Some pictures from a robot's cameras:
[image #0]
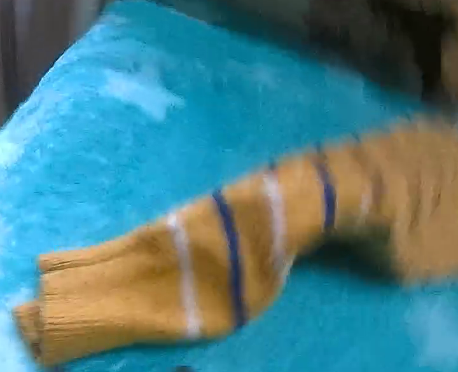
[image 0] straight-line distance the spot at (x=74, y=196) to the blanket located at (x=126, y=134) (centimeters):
6.4
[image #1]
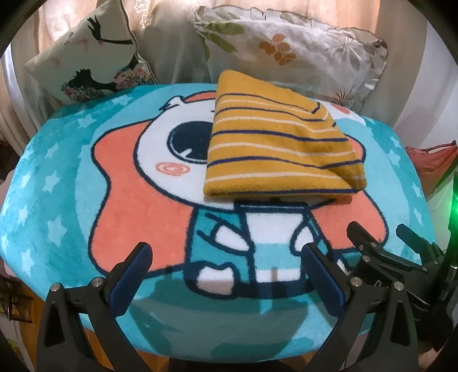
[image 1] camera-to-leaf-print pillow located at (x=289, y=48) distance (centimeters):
26.5
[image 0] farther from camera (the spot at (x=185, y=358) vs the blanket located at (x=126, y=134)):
blanket located at (x=126, y=134)
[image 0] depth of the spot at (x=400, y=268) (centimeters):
25.5
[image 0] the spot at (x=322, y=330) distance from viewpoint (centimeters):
21.6
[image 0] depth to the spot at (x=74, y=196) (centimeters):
21.5
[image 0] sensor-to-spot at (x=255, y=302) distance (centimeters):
19.4
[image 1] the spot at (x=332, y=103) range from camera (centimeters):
36.8
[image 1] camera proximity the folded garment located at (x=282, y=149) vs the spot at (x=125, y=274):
spot at (x=125, y=274)
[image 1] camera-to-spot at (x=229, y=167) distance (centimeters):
19.7
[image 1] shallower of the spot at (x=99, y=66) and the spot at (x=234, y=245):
spot at (x=234, y=245)
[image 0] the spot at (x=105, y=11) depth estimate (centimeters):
37.8
